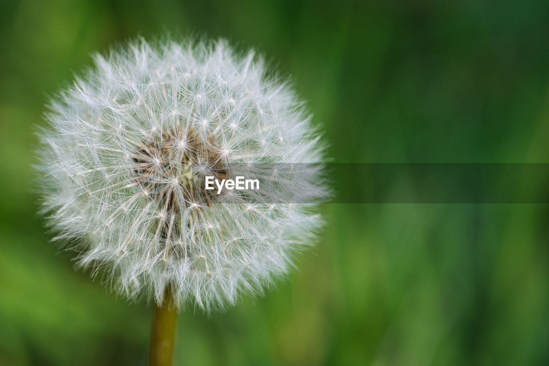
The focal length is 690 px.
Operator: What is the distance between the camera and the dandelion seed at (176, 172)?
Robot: around 10.3 cm
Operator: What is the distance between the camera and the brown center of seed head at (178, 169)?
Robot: around 10.3 cm
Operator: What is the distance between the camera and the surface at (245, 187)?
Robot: around 10.6 cm
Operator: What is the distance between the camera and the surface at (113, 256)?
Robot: around 10.4 cm
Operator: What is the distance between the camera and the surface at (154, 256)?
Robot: around 10.4 cm
